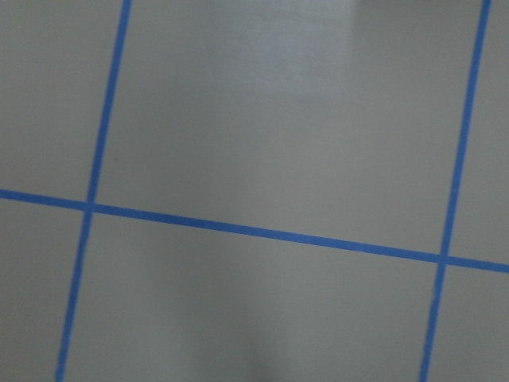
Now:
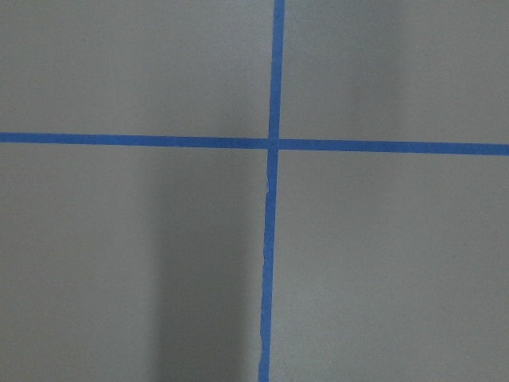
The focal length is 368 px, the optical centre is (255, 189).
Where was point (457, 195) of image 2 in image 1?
out of view
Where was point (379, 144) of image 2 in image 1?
out of view
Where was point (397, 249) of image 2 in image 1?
out of view
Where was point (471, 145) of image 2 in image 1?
out of view
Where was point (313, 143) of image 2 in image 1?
[487, 266]
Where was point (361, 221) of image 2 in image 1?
out of view
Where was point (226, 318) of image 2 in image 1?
out of view
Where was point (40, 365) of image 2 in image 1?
out of view
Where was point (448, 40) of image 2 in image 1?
out of view
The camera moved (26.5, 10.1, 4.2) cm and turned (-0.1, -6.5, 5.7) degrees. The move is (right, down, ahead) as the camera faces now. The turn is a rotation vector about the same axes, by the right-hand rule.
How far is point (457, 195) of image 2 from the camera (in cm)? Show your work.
In image 1: out of view, so can't triangulate
Depth ≈ 33.4 cm
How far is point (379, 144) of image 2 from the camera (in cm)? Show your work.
In image 1: out of view, so can't triangulate
Depth ≈ 34.0 cm
